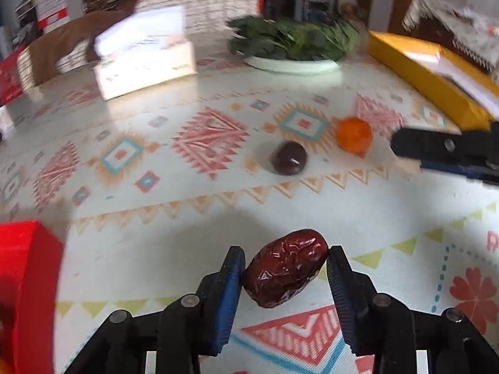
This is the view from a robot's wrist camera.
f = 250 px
Input: I need to know which of the patterned tablecloth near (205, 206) and the orange mandarin is farther from the camera.
Output: the orange mandarin
Input: I need to know which of the tissue box and the yellow tray is farther from the camera.
Output: the yellow tray
Input: I need to know which of the dark round fruit and the wrinkled dark red date is farther from the camera.
Output: the dark round fruit
